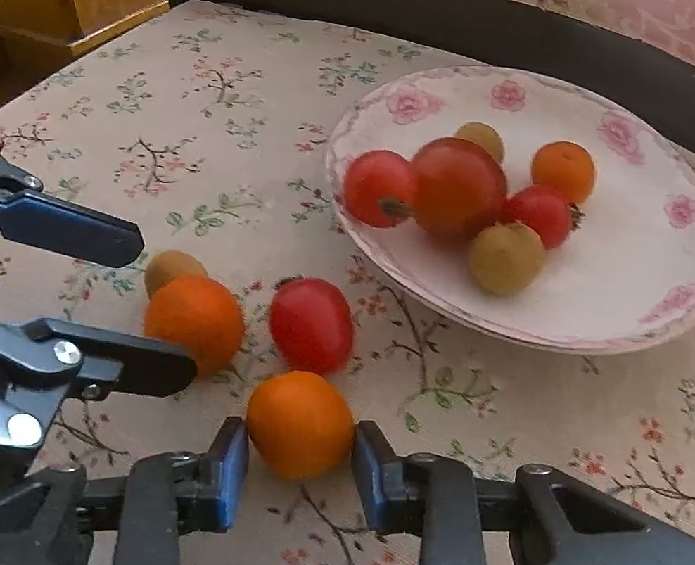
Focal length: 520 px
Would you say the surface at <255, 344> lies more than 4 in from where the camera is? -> Yes.
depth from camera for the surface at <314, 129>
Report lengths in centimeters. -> 28.9 cm.
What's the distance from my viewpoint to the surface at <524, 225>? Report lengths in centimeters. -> 19.5 cm.
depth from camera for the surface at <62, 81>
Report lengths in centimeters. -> 33.6 cm.
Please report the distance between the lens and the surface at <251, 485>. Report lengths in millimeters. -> 162 mm.
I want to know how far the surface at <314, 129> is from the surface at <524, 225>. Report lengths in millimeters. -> 144 mm.
